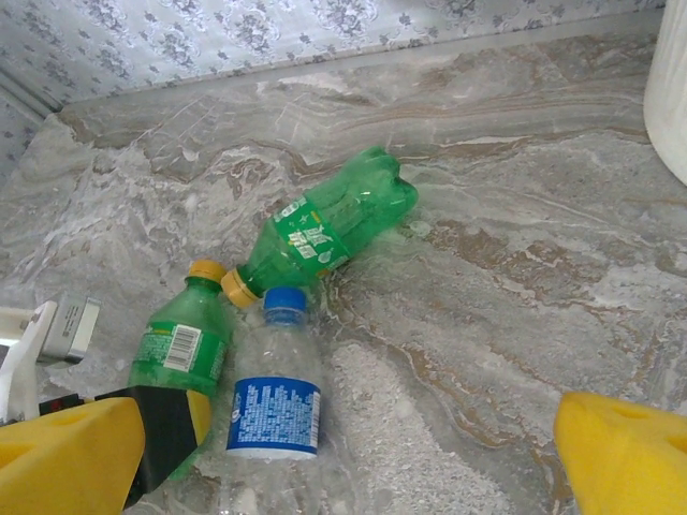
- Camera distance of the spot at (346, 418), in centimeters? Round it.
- ~29 cm
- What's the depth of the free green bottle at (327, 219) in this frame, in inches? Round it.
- ~12 in
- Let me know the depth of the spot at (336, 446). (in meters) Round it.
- ~0.28 m
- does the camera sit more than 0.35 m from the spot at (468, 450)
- nope
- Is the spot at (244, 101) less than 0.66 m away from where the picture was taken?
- yep
